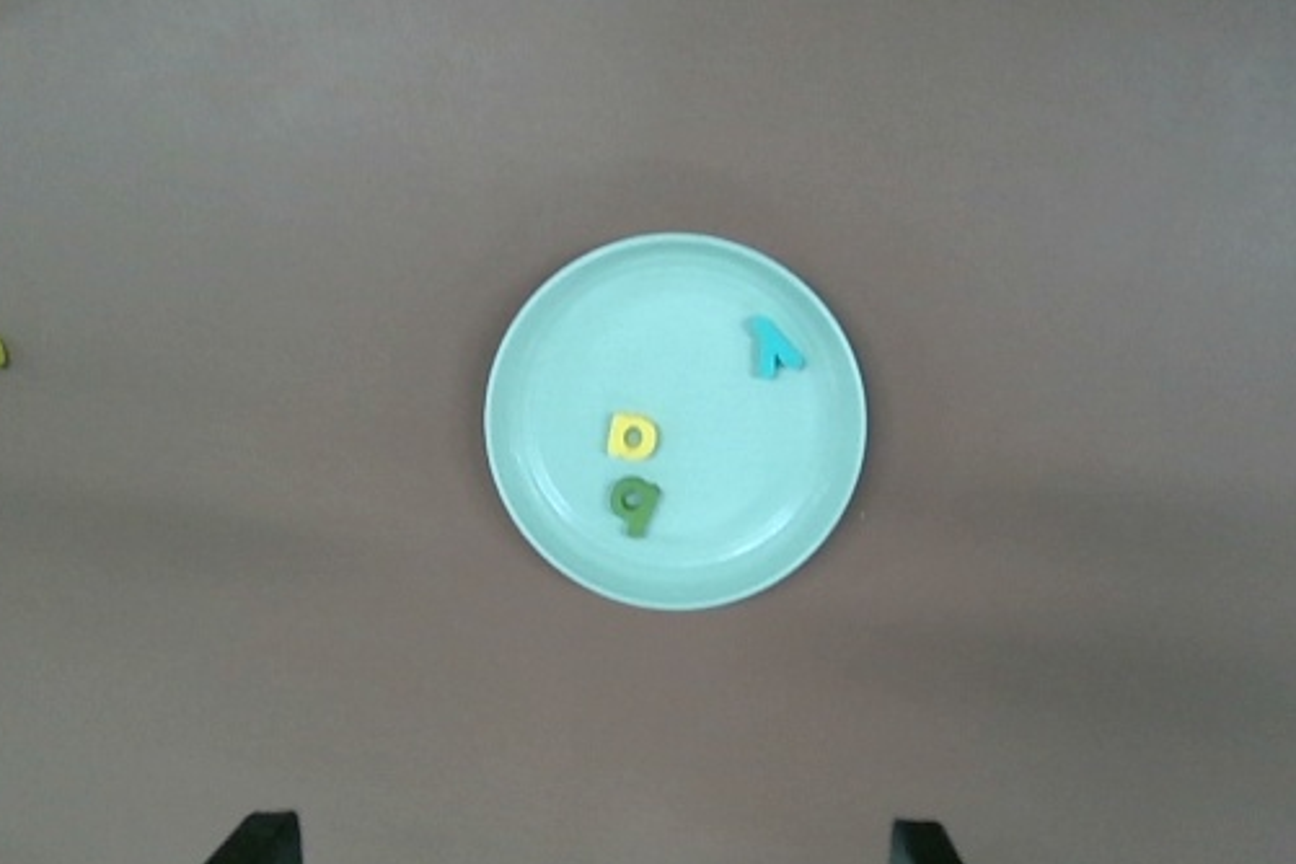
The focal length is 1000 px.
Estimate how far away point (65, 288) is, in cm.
54.8
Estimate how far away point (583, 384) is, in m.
0.540
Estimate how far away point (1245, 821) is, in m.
0.585
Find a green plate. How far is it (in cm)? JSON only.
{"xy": [730, 516], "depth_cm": 55.5}
